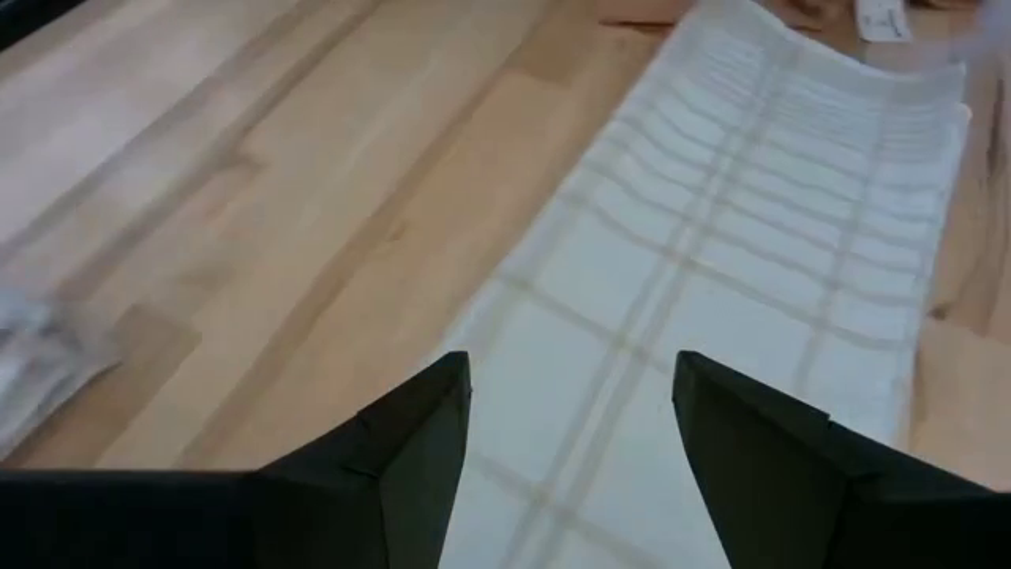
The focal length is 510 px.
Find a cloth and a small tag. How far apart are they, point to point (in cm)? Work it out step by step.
Cloth: pixel (732, 237), depth ~ 28.7 cm
Small tag: pixel (882, 32), depth ~ 39.6 cm
Gap across the image ~ 23.9 cm
Depth gap = 39.6 - 28.7 = 10.9 cm
Straight-line distance = sqrt(gap across the image**2 + depth gap**2) = sqrt(23.9**2 + 10.9**2) = 26.3 cm
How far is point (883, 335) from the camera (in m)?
0.257
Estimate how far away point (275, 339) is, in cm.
24.8
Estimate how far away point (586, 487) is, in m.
0.216
